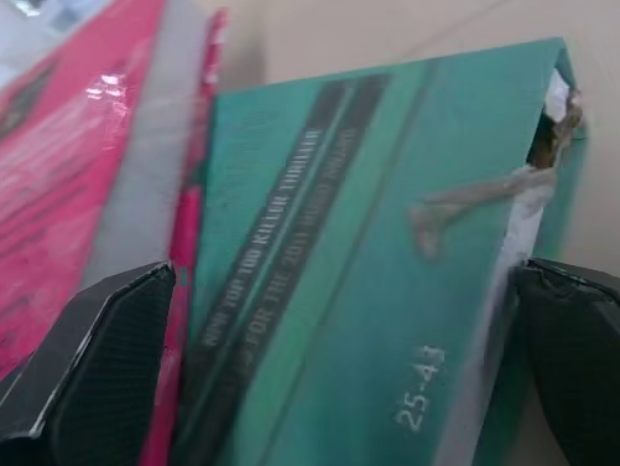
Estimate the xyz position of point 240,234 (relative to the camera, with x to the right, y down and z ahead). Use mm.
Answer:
(-19, 0, 132)

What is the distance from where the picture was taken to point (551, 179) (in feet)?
0.330

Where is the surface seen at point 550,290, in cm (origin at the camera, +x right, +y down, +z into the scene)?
(4.0, 1.0, 8.3)

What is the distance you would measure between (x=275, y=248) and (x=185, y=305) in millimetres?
28

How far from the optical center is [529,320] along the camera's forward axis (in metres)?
0.086

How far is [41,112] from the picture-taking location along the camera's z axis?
19.3 cm

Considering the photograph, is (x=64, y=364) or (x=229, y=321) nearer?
(x=64, y=364)

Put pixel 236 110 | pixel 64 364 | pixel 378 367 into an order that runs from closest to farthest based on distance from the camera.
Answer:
pixel 64 364, pixel 378 367, pixel 236 110

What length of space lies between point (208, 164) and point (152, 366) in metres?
0.087

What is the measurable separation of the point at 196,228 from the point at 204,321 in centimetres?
3.1

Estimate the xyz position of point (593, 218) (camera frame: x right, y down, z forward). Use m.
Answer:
(0.063, -0.003, 0.108)

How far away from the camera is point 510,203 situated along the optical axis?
0.311 feet

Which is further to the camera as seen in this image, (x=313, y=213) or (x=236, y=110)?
(x=236, y=110)

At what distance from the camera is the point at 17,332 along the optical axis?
11.2 cm

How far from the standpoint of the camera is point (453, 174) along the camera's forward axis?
10.4cm

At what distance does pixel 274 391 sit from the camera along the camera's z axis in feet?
0.329

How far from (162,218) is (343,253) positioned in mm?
60

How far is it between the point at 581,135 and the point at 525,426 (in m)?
0.070

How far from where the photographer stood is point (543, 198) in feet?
0.327

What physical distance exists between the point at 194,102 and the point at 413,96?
3.24 inches

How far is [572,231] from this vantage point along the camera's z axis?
110 mm

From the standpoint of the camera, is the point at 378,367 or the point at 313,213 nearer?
the point at 378,367

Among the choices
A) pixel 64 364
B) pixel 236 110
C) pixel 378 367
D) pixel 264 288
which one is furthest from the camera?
pixel 236 110
